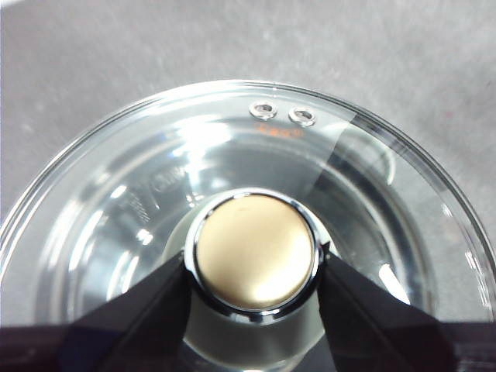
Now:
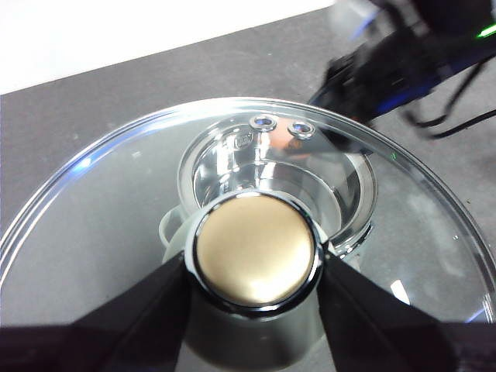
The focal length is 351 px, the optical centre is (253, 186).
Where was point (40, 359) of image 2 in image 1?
on the gripper
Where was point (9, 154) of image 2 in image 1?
out of view
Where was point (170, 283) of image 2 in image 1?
on the gripper
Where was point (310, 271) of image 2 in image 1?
moved
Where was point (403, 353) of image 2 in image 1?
on the gripper
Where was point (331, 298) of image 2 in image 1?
on the gripper
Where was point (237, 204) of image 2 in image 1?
moved
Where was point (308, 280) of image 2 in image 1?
moved
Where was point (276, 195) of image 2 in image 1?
moved
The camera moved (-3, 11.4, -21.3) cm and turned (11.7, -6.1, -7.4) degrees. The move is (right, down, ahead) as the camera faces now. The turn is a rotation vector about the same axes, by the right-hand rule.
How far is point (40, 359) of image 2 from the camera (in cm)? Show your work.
Match in image 1: it moves with the camera, so can't triangulate
Estimated depth ≈ 5.2 cm
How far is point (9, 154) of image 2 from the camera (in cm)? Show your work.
Match in image 1: out of view, so can't triangulate
Estimated depth ≈ 61.8 cm
